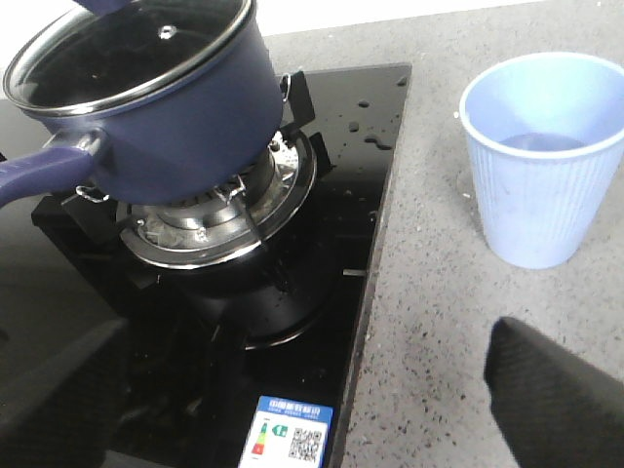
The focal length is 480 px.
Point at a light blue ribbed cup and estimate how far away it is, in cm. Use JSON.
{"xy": [542, 114], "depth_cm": 28.2}
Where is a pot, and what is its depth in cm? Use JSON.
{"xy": [157, 93], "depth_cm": 26.5}
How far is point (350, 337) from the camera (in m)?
0.29
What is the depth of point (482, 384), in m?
0.26
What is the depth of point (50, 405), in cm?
7.9
